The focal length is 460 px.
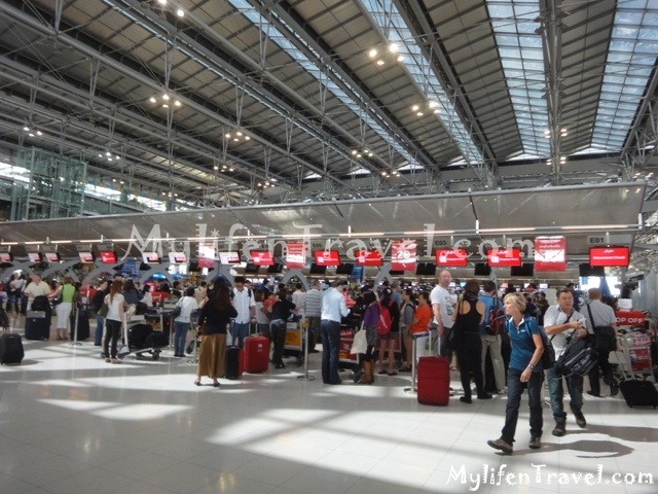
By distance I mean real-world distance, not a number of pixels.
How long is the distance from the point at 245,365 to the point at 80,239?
12.7 meters

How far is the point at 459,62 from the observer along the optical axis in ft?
51.4

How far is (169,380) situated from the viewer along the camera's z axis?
24.9ft

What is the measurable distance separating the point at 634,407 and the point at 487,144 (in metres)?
21.0

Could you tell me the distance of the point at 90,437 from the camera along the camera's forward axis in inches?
180

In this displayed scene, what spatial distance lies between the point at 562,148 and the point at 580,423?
24.9 metres

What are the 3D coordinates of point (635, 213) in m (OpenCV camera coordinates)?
(6.40, -0.70, 9.54)

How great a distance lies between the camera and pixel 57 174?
961 inches

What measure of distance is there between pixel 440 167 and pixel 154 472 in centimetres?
2830

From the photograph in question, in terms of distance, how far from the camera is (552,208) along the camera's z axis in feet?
32.5

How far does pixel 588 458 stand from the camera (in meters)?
4.35

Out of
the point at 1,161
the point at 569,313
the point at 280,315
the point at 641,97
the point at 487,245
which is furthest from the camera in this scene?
the point at 1,161

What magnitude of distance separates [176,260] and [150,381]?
10.5m

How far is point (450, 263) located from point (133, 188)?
2654 cm

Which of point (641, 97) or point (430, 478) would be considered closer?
point (430, 478)

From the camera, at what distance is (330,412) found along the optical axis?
19.2ft

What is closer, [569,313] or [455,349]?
[569,313]

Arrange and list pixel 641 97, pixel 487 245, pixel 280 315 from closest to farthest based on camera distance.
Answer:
pixel 280 315 → pixel 487 245 → pixel 641 97

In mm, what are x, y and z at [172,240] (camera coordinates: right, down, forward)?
(-5516, -235, 16094)

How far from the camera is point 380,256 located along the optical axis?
13594 millimetres

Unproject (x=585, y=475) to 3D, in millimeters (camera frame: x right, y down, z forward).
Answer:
(2208, 1969, 3938)

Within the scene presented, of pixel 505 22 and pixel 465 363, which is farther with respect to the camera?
pixel 505 22

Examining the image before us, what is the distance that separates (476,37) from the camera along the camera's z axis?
1434 cm
